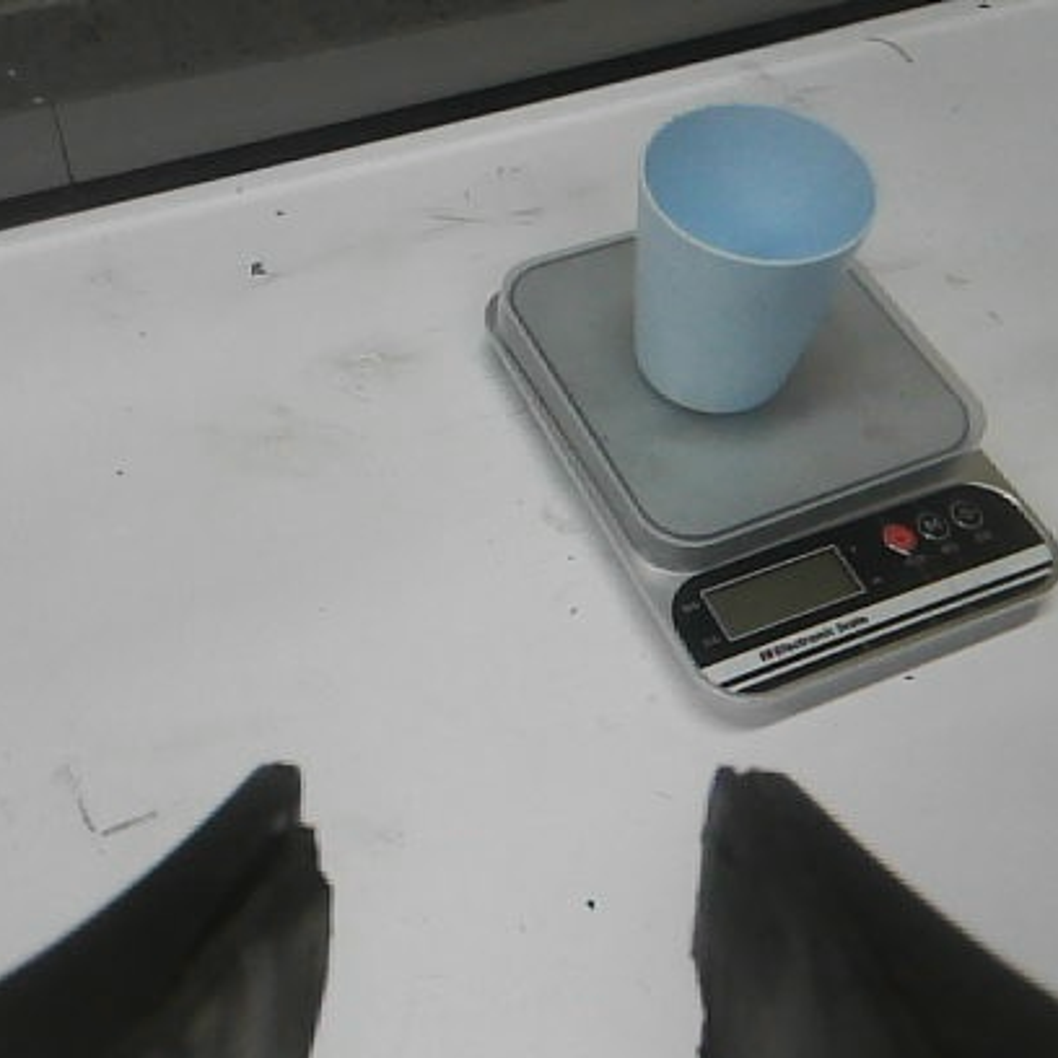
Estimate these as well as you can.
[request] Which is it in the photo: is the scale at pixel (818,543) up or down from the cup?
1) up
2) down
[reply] 2
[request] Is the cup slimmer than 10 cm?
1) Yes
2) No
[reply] 1
